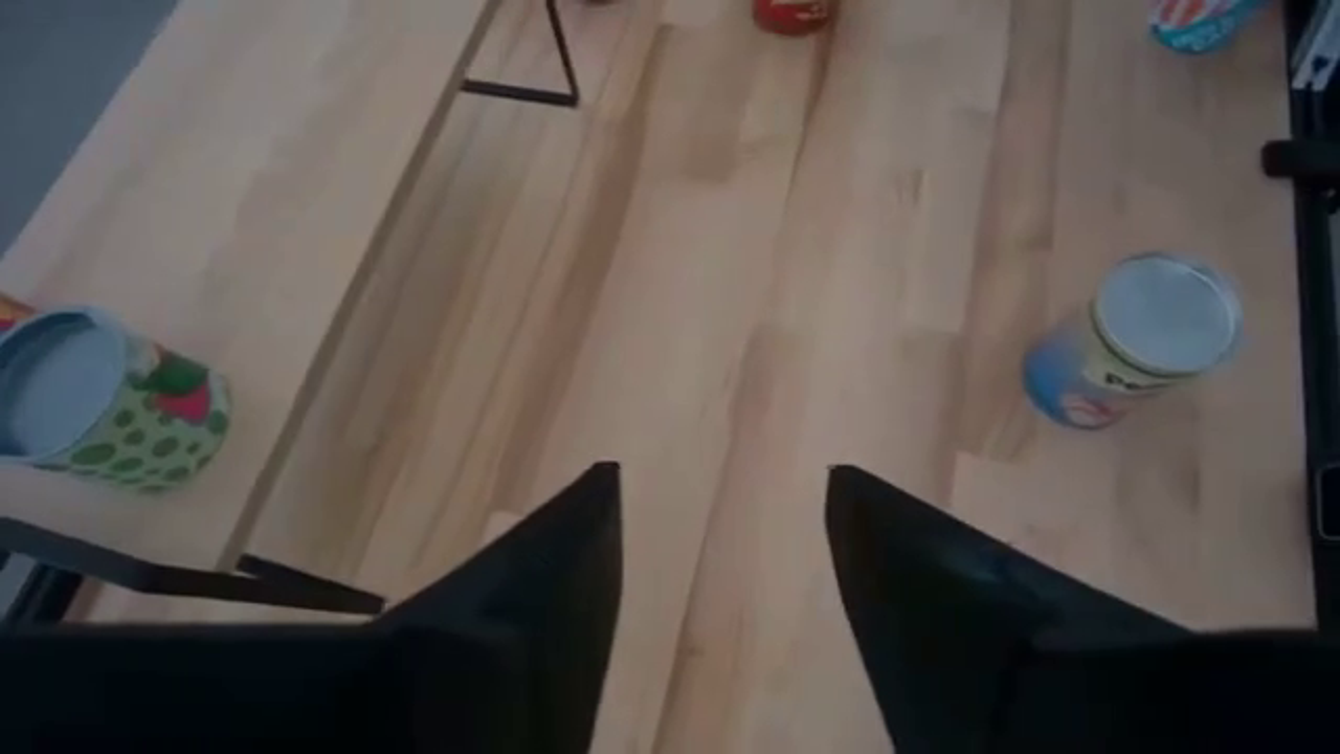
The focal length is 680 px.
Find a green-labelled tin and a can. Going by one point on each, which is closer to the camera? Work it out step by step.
Green-labelled tin: at (114, 407), depth: about 25.8 cm
Can: at (1156, 327), depth: about 34.0 cm
Depths: 25.8 < 34.0
Closer: green-labelled tin
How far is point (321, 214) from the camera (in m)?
0.345
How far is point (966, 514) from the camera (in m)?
0.410
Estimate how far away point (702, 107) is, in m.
0.538
